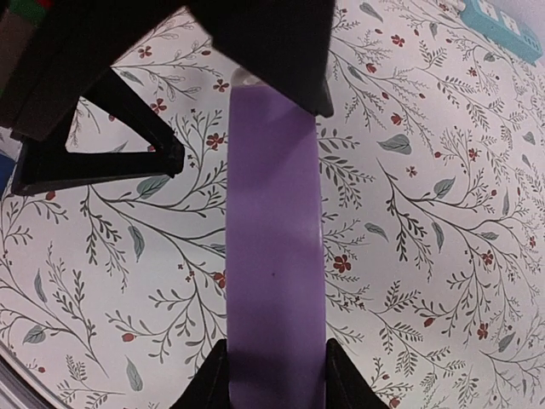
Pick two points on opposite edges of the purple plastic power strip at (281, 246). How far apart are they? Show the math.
Real size ≈ 2.8 cm
Opposite edges: (227, 248), (322, 246)
Size in the image = √((322 − 227)² + (248 − 246)²) = 95 px
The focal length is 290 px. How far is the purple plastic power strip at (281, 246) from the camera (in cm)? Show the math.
Distance from the camera = focal length × real size ÷ size in the image = 290 × 2.8 ÷ 95 = 8.5 cm
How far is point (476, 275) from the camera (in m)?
0.23
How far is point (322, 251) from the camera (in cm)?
8.3
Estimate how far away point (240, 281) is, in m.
0.08
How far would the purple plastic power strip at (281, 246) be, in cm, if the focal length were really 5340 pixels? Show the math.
Distance from the camera = focal length × real size ÷ size in the image = 5340 × 2.8 ÷ 95 = 157.4 cm
